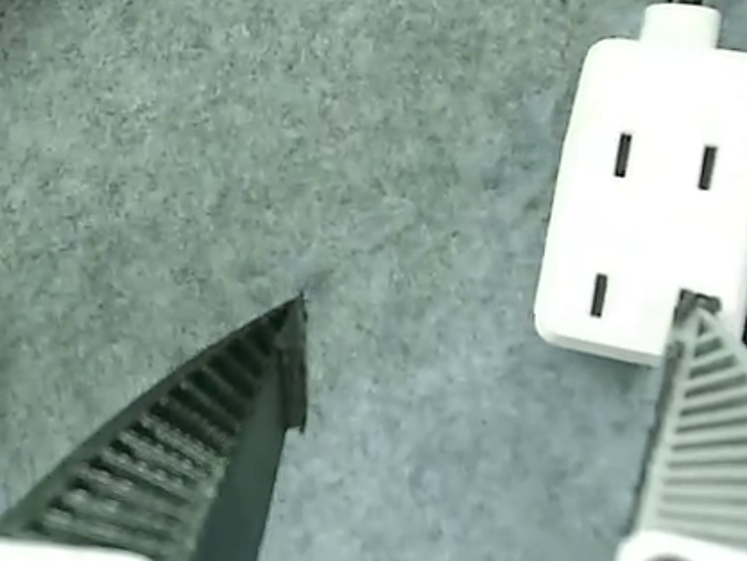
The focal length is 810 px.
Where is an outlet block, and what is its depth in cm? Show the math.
Location: (656, 201)
Opposite edges: (631, 360), (695, 5)
Size in pixels = √((695 − 631)² + (360 − 5)²) = 361 px
Actual size ≈ 5.9 cm
Distance from the camera = focal length × actual size / size in pixels = 810 × 5.9 / 361 = 13.2 cm
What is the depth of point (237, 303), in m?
0.170
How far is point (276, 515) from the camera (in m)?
0.158
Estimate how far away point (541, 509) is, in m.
0.140
